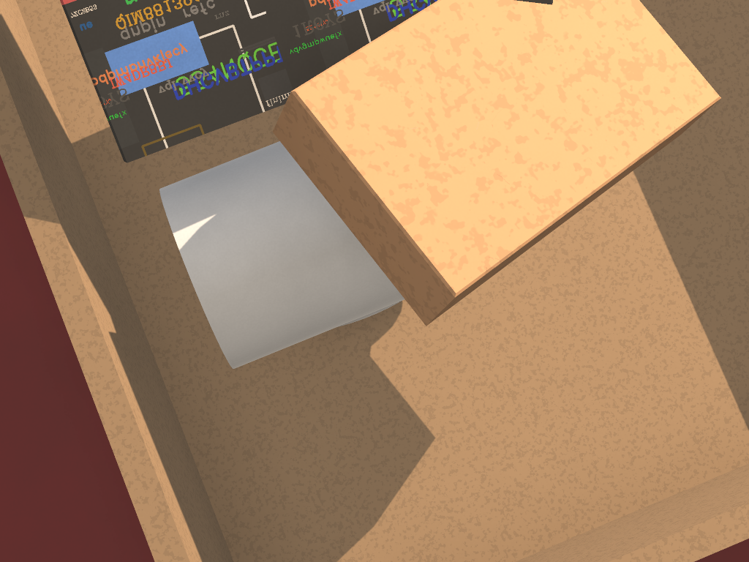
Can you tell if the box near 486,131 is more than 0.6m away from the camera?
No.
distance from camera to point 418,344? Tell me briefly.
Close to 0.564m.
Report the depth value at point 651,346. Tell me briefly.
It's roughly 0.564m from the lens.
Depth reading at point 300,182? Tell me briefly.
Point 300,182 sits about 0.470m away.
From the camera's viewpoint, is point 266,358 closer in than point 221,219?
No.
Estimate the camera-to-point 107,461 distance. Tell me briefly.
0.559m from the camera.
